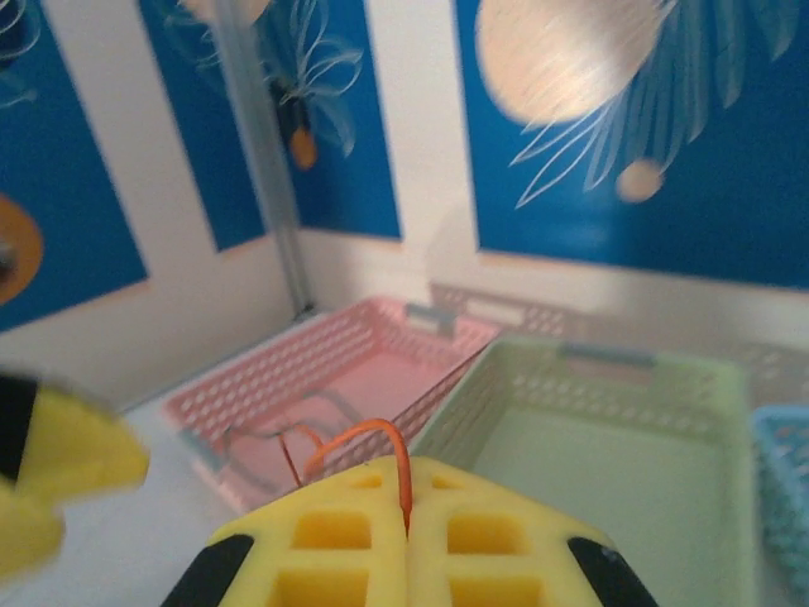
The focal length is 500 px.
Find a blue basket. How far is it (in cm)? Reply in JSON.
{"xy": [779, 426], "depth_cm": 33.4}
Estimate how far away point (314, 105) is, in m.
0.70
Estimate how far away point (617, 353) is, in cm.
43.4
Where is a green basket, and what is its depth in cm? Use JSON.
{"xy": [633, 441], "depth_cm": 44.3}
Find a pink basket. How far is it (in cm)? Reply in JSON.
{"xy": [386, 359], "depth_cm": 64.4}
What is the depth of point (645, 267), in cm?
47.2
